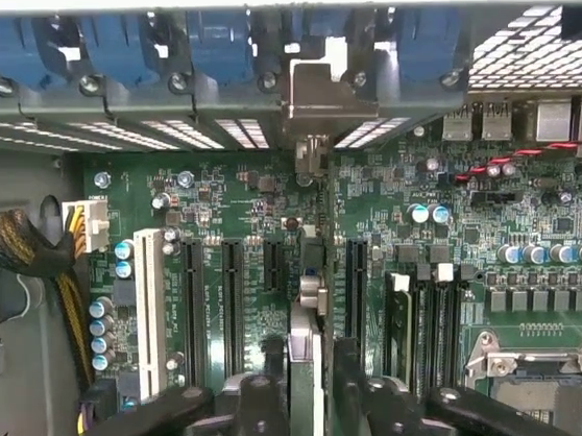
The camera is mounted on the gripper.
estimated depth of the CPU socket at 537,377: 21.0 centimetres
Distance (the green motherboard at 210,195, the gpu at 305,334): 9.3 centimetres
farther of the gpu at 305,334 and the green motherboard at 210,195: the green motherboard
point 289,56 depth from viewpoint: 9.3 centimetres
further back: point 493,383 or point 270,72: point 493,383
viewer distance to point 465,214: 20.5 centimetres
